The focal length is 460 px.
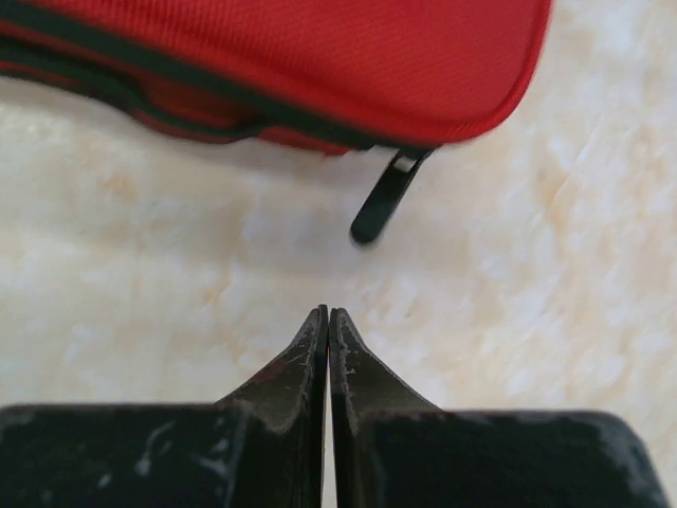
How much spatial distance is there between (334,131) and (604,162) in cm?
24.1

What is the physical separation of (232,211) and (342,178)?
0.056m

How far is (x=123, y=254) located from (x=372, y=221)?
11.8 centimetres

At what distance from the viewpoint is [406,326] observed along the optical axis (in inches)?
10.01

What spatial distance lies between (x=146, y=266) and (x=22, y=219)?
0.161ft

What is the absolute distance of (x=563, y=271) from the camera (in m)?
0.295

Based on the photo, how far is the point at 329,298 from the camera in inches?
9.22

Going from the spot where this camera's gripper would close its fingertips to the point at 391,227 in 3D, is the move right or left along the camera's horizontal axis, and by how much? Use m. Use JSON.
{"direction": "right", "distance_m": 0.031}

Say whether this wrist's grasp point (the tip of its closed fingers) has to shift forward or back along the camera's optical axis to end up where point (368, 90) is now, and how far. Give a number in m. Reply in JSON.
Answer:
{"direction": "back", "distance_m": 0.033}

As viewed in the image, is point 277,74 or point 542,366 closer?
point 277,74

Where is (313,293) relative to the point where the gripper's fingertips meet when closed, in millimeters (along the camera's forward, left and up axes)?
(82, 10, 2)

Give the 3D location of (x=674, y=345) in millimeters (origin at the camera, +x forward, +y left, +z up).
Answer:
(352, -263, -72)

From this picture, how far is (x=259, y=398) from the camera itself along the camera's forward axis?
78 mm

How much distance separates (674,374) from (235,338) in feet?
1.146

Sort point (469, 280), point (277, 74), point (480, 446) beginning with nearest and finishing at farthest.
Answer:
point (480, 446)
point (277, 74)
point (469, 280)

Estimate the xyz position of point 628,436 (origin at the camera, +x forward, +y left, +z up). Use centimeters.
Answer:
(3.4, -2.2, -1.4)

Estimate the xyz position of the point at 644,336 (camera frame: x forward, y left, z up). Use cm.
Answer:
(33.6, -22.9, -6.1)

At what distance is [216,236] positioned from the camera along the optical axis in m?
0.208

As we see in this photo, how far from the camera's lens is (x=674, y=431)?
14.48 inches

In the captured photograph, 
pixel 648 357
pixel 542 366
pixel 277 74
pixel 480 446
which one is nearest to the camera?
pixel 480 446

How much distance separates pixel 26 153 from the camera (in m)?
0.177

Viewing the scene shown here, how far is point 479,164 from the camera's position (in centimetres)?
25.8

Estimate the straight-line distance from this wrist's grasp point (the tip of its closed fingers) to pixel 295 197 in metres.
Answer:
0.088

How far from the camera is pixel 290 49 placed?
10.5 cm

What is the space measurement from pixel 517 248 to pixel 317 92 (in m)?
0.204

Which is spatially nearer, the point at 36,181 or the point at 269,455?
the point at 269,455
